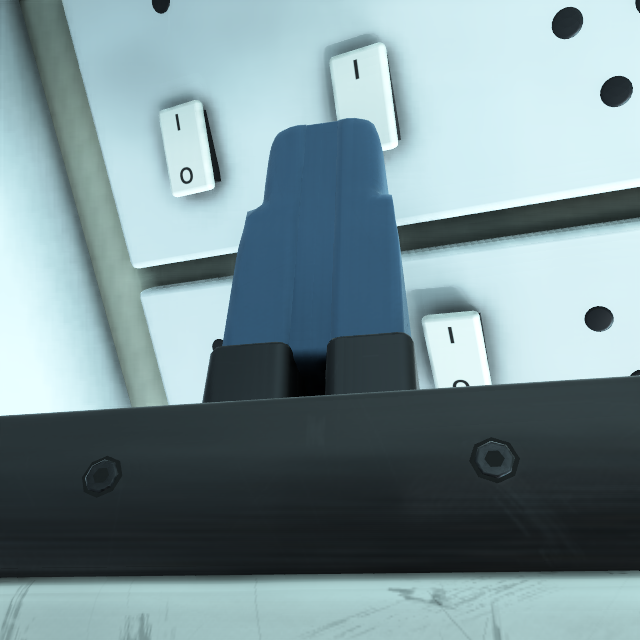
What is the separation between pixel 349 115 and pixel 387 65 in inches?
0.77

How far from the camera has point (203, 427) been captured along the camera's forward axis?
0.071 meters

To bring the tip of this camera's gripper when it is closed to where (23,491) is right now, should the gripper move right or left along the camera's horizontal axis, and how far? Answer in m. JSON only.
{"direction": "left", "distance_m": 0.038}

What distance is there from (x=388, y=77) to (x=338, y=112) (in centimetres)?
2.0

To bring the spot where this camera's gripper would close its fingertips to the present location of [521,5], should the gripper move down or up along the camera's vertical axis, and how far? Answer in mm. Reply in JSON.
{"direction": "up", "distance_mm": 68}

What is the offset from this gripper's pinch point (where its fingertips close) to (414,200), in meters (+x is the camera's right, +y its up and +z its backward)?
(0.029, 0.015, -0.083)

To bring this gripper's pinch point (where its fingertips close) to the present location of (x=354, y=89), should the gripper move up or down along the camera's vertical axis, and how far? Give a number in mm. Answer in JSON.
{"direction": "up", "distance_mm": 50}

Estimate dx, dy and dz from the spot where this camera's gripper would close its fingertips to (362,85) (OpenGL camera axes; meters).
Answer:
(0.010, 0.051, -0.072)

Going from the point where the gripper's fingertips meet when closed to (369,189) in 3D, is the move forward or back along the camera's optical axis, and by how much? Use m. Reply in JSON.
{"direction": "back", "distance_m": 0.029}

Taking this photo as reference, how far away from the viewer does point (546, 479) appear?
6.0cm

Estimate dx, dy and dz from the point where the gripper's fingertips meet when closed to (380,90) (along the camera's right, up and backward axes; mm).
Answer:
(16, 49, -70)

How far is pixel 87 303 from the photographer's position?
29.6 centimetres

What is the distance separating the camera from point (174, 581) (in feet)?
0.201

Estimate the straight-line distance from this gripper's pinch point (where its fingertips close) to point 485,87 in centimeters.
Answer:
9.3

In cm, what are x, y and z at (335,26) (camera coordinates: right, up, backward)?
(0.5, 9.9, -20.7)

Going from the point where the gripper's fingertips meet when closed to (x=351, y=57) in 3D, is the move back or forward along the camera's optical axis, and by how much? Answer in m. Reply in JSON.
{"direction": "forward", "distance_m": 0.072}

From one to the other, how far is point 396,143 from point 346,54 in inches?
1.34

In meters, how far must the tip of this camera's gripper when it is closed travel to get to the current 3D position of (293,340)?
0.053

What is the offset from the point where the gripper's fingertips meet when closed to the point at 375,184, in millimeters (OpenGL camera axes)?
(5, -3, 27)

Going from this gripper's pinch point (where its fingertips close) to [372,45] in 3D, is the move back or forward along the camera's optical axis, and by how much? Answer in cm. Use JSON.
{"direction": "forward", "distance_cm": 6.9}
